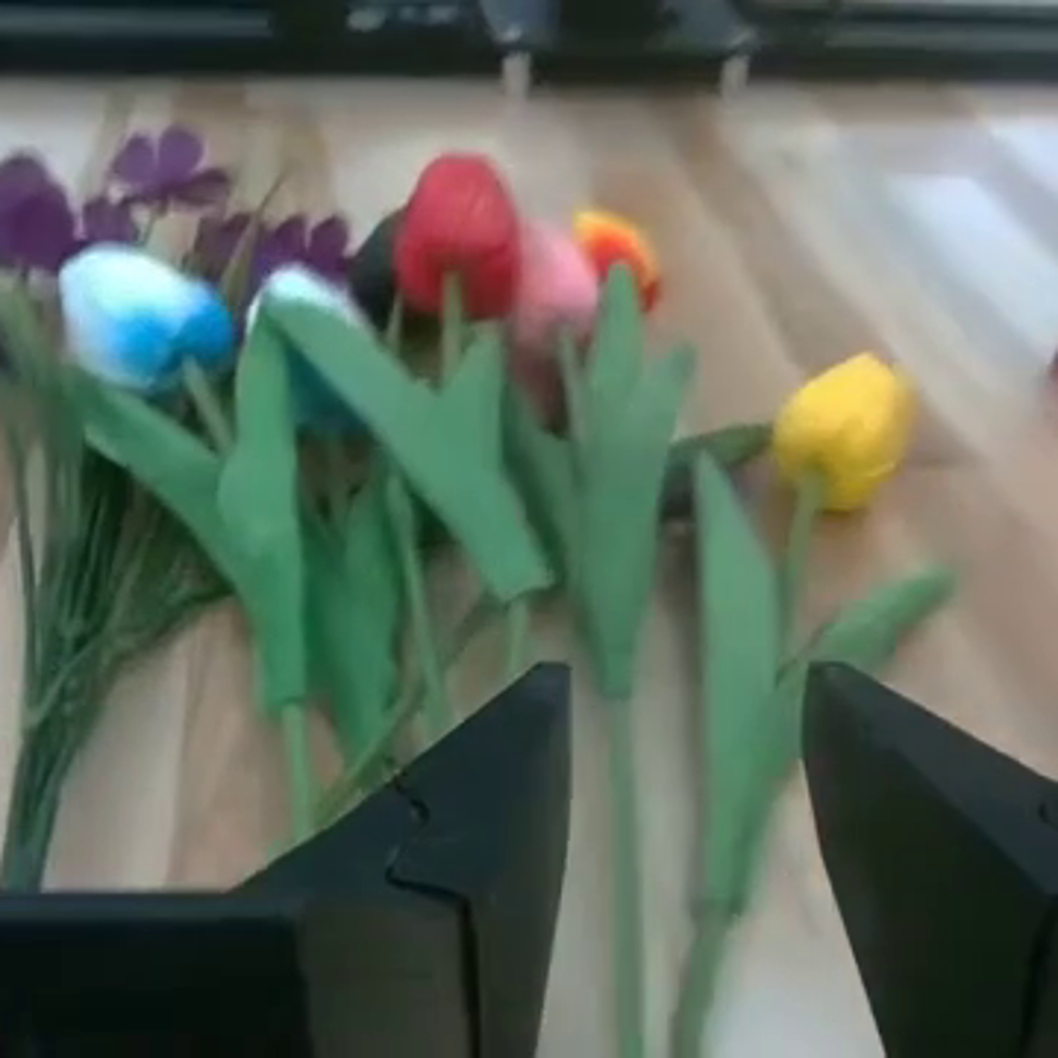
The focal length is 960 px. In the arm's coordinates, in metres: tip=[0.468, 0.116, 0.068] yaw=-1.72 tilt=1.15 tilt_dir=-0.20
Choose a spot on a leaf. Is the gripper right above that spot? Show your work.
Leaf: at (736, 568)
Where the gripper would land: (611, 971)
Offset right in the image ≈ 0.029 m
Offset up in the image ≈ 0.085 m
Image right, in the arm's axes = (cos(yaw), sin(yaw)) = (cos(-1.72), sin(-1.72)) = (-0.149, -0.989)
Image up, in the arm's axes = (-sin(yaw), cos(yaw)) = (0.989, -0.149)
Move = offset right · image right + offset up · image up = 0.029 · (-0.149, -0.989) + 0.085 · (0.989, -0.149) = (0.080, -0.041) m
New position = tip + move = (0.468, 0.116) + (0.080, -0.041) = (0.548, 0.075) m
Length of the move = √(0.080² + (-0.041)²) = 0.090 m
Lined up (within 0.02 m)? 0.090 ≥ 0.02, so no
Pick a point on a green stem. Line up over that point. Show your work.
Green stem: at (627, 824)
Where the gripper would land: (611, 971)
Offset right in the image ≈ 0.004 m
Offset up in the image ≈ 0.028 m
Image right, in the arm's axes = (cos(yaw), sin(yaw)) = (cos(-1.72), sin(-1.72)) = (-0.149, -0.989)
Image up, in the arm's axes = (-sin(yaw), cos(yaw)) = (0.989, -0.149)
Move = offset right · image right + offset up · image up = 0.004 · (-0.149, -0.989) + 0.028 · (0.989, -0.149) = (0.027, -0.008) m
New position = tip + move = (0.468, 0.116) + (0.027, -0.008) = (0.495, 0.108) m
Length of the move = √(0.027² + (-0.008)²) = 0.028 m
Lined up already (within 0.02 m)? 0.028 ≥ 0.02, so no
